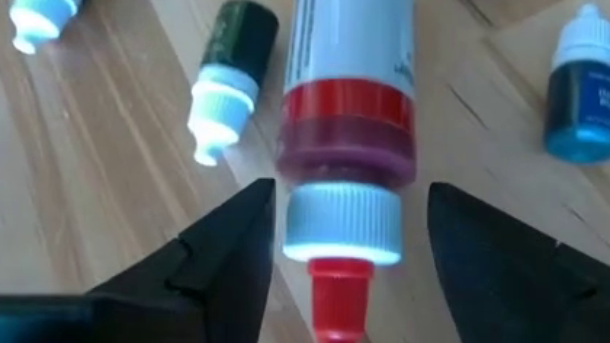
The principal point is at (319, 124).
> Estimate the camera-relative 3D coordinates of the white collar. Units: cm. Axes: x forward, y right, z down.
(9.1, 0.5, 1.9)
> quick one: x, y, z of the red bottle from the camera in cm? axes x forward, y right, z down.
(10.4, 0.8, -1.7)
